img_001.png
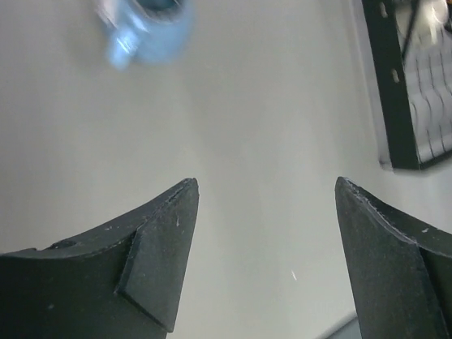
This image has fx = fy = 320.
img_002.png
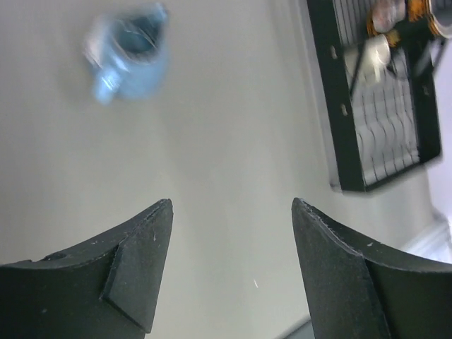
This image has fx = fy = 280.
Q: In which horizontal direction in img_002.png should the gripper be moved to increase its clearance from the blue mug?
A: right
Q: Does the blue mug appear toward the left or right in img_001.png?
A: left
